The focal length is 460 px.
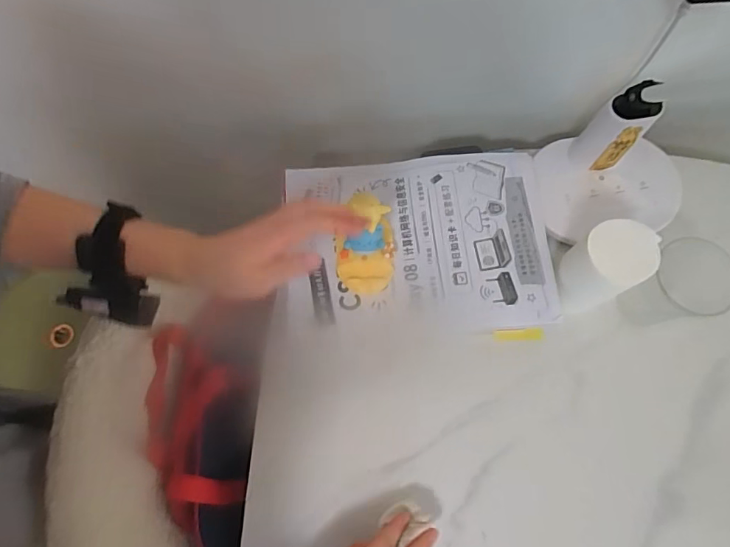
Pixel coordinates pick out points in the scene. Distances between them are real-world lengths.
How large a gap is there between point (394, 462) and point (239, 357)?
20.9cm

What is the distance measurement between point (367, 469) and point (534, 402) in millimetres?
203

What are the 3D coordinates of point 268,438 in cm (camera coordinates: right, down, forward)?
(-10.9, 18.5, 52.0)

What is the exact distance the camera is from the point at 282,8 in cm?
48.7

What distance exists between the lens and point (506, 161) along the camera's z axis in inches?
22.00

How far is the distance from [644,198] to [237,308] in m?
0.513

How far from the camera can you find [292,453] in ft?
1.709

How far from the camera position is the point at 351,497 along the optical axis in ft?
1.666

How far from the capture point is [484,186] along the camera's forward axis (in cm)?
54.9

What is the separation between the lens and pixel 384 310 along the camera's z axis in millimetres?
515

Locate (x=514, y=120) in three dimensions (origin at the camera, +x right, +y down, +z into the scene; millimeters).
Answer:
(204, -209, 633)

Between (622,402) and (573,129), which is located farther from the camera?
(573,129)

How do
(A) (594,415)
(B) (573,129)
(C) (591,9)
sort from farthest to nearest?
(B) (573,129), (A) (594,415), (C) (591,9)

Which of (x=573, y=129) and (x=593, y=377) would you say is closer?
(x=593, y=377)

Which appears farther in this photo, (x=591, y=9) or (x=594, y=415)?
(x=594, y=415)

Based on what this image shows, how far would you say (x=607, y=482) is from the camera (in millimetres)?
510

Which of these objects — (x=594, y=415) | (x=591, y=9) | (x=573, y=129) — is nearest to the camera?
(x=591, y=9)

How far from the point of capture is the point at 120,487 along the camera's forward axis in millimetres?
459

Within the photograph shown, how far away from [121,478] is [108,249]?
0.775ft

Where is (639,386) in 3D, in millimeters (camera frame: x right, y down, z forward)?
(318, 131, 537)

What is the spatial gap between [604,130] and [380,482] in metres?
0.465

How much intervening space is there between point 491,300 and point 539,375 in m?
0.111

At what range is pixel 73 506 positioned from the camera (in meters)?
0.423
